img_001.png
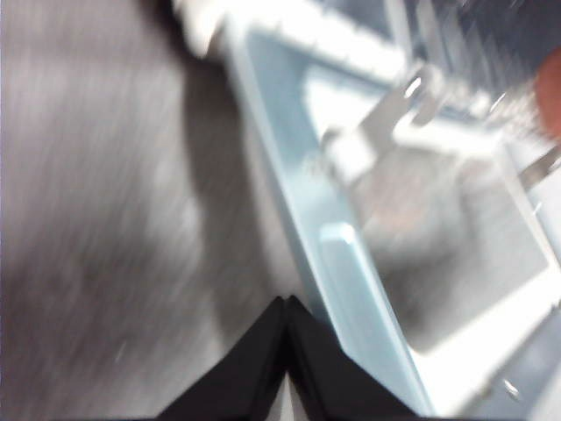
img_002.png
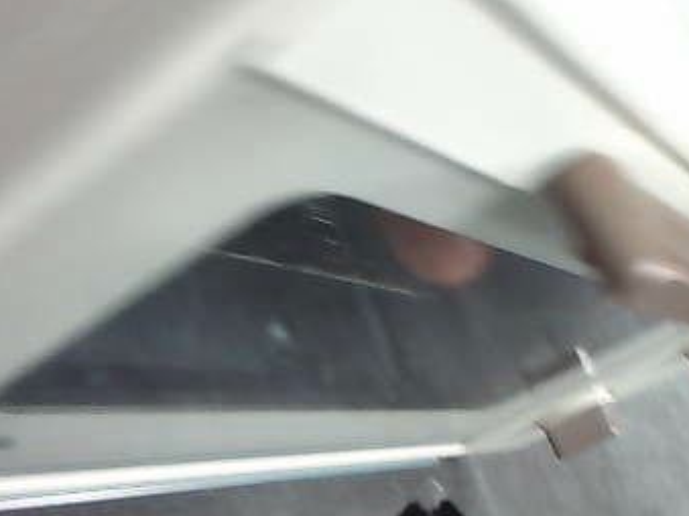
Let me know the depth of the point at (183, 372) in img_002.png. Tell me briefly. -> Around 0.207 m.
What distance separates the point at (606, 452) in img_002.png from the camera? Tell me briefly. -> Roughly 0.645 m from the viewpoint.
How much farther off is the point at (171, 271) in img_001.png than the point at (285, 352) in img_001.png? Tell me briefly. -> Depth difference is 0.042 m.
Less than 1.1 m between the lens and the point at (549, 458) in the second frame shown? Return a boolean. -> True
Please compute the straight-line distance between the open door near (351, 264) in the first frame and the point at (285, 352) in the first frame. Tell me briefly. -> Estimated: 0.043 m.
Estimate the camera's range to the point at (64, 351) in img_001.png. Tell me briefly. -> The depth is 0.119 m.
